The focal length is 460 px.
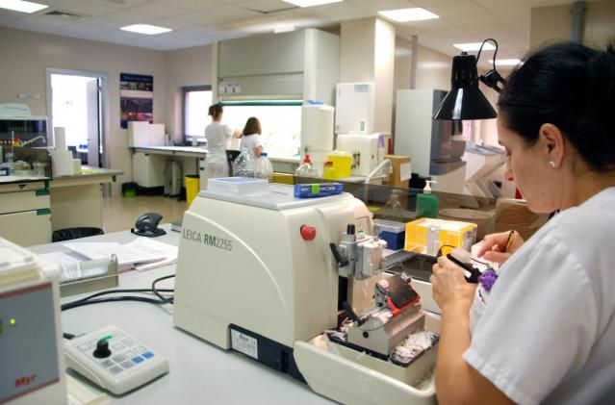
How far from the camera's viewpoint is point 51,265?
72 centimetres

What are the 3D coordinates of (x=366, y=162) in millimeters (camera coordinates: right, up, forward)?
(613, 422, 4828)

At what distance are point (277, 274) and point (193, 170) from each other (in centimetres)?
693

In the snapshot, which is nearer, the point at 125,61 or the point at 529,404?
the point at 529,404

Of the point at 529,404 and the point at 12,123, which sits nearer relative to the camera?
the point at 529,404

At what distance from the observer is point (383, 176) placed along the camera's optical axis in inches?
163

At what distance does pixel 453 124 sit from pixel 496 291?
5.52 metres

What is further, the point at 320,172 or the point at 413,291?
the point at 320,172

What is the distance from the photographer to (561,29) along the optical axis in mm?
4684

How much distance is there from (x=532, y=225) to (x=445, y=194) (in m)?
0.37

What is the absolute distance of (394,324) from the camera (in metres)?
0.97

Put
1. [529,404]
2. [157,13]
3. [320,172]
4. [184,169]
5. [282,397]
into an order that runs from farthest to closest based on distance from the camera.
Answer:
[184,169]
[157,13]
[320,172]
[282,397]
[529,404]

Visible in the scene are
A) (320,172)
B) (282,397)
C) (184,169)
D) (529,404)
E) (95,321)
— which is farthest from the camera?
(184,169)

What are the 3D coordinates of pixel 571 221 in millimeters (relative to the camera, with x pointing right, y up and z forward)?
(379, -28, 665)

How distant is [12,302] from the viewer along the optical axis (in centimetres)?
66

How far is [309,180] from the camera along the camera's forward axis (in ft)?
8.00

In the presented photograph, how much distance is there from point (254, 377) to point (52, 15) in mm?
6153

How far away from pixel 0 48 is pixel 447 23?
19.2 ft

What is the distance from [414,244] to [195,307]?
101 centimetres

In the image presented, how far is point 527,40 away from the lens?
6445 mm

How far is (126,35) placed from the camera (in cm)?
677

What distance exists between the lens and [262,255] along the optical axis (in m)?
1.05

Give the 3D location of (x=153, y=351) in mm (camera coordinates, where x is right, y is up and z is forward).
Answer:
(-363, -352, 1091)
